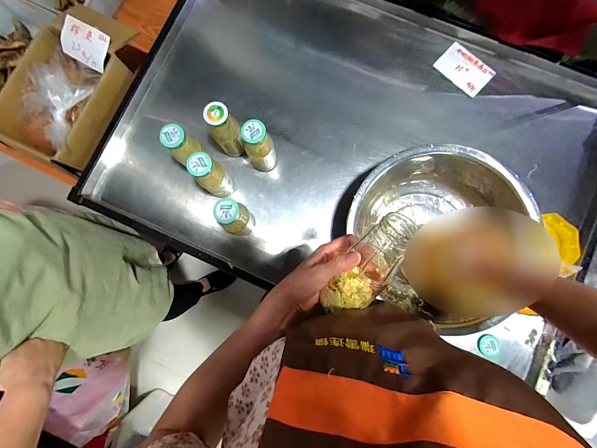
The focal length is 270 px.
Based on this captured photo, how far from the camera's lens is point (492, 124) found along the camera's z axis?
690 mm

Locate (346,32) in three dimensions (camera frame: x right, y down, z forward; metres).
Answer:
(0.127, -0.502, 0.699)

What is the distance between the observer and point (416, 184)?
66.8cm

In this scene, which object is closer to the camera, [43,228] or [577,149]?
[43,228]

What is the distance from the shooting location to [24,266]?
0.439 m

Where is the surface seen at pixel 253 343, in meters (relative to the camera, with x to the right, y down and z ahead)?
(-0.057, 0.152, 0.340)

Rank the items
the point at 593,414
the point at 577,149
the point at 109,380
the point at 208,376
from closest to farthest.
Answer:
the point at 208,376, the point at 577,149, the point at 593,414, the point at 109,380

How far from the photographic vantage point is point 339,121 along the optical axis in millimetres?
712

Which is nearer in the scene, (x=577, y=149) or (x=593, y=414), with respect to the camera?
(x=577, y=149)

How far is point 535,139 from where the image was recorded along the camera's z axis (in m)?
0.683

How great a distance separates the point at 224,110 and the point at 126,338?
2.024ft

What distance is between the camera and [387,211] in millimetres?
678

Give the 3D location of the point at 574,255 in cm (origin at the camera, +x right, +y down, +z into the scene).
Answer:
(64.5, 7.4, 62.3)

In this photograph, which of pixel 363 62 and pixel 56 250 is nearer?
pixel 56 250

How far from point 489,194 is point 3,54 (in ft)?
4.364

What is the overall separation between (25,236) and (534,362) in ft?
3.586

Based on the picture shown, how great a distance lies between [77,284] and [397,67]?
88.2 centimetres

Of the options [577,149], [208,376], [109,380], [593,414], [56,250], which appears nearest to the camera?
[208,376]

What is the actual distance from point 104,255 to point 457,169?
0.837m

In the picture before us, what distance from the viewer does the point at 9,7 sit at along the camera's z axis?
2.535ft

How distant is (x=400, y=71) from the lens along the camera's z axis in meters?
0.695

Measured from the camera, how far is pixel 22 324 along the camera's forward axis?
17.25 inches
